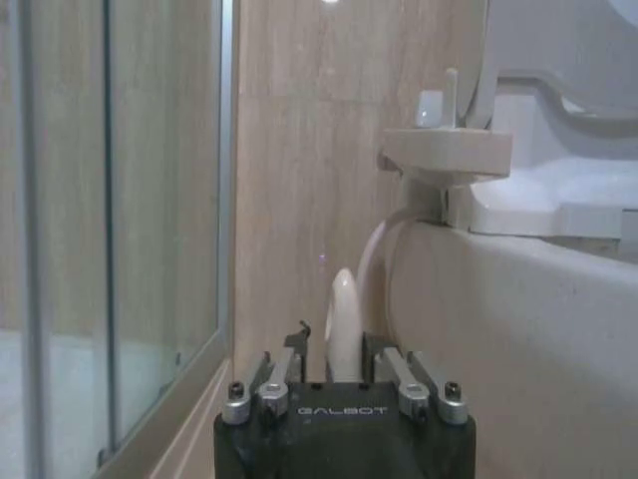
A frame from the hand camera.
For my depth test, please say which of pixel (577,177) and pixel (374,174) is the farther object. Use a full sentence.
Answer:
Out of pixel (577,177) and pixel (374,174), the one further from the camera is pixel (374,174).
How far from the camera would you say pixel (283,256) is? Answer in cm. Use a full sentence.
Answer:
In this image, the depth of pixel (283,256) is roughly 68.9 centimeters.
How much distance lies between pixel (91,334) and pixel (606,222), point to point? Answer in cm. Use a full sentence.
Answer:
The straight-line distance between pixel (91,334) and pixel (606,222) is 57.3 centimeters.
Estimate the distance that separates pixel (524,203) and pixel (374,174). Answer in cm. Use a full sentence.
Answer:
Pixel (524,203) and pixel (374,174) sit about 35.3 centimeters from each other.
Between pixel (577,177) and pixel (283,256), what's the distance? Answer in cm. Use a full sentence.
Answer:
As the crow flies, pixel (577,177) to pixel (283,256) is 50.1 centimeters.
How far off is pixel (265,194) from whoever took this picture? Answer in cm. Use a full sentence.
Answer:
Relative to the camera, pixel (265,194) sits at a depth of 68.7 centimeters.
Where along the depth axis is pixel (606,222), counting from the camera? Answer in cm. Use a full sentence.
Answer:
The distance between the camera and pixel (606,222) comes out to 35.5 centimeters.
